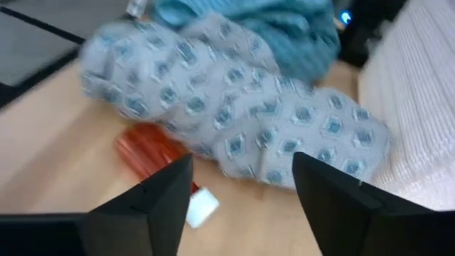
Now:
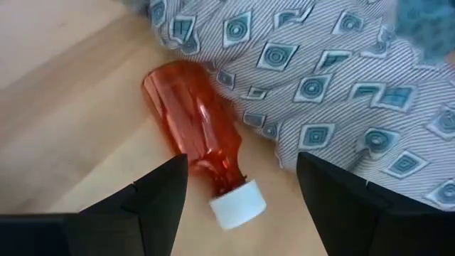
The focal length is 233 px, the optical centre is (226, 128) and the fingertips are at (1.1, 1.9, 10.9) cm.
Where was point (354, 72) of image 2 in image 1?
[243, 100]
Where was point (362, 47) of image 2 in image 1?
[244, 85]
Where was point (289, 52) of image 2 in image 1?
[203, 100]
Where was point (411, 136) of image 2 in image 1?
[285, 127]
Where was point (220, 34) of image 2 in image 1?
[159, 101]
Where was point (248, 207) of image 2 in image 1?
[205, 205]
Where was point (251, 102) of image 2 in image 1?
[191, 136]
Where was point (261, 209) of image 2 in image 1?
[215, 204]
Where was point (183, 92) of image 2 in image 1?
[146, 145]
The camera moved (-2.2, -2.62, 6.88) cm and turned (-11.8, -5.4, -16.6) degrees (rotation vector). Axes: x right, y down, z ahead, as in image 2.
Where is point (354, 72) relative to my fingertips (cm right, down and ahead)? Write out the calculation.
Same point in image 1: (243, 100)
Lens distortion: small
Corrected for the turn = (243, 100) rotated by (11.8, 5.4, 16.6) degrees = (281, 59)
Shift in x = 281 - 354 = -73 px
Pixels from centre = 281 - 226 = 55 px
Depth = (focal length * move right - pixels from centre * move ahead) / shift = (233 * (-2.2) - 55 * 6.88) / (-73) = (-512.6 - 378.4) / (-73) = -891 / (-73) = 12.2 cm
Right of the camera = (x - centre x) * depth / focal length = (354 - 226) * 12.2 / 233 = 6.7 cm
Down from the camera = (y - centre y) * depth / focal length = (72 - 128) * 12.2 / 233 = -2.9 cm
Offset = (right, down, depth) - fingertips = (6.7, -2.9, 12.2) - (1.1, 1.9, 10.9) = (5.6, -4.8, 1.3) cm
Would the fingertips close on that exact spot? no
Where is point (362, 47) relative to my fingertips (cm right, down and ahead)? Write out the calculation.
Same point in image 1: (244, 85)
Lens distortion: small
Corrected for the turn = (244, 85) rotated by (11.8, 5.4, 16.6) degrees = (288, 43)
Shift in x = 288 - 362 = -74 px
Pixels from centre = 288 - 226 = 62 px
Depth = (focal length * move right - pixels from centre * move ahead) / shift = (233 * (-2.2) - 62 * 6.88) / (-74) = (-512.6 - 426.56) / (-74) = -939.16 / (-74) = 12.7 cm
Right of the camera = (x - centre x) * depth / focal length = (362 - 226) * 12.7 / 233 = 7.4 cm
Down from the camera = (y - centre y) * depth / focal length = (47 - 128) * 12.7 / 233 = -4.4 cm
Offset = (right, down, depth) - fingertips = (7.4, -4.4, 12.7) - (1.1, 1.9, 10.9) = (6.3, -6.3, 1.8) cm
Would the fingertips close on that exact spot? no
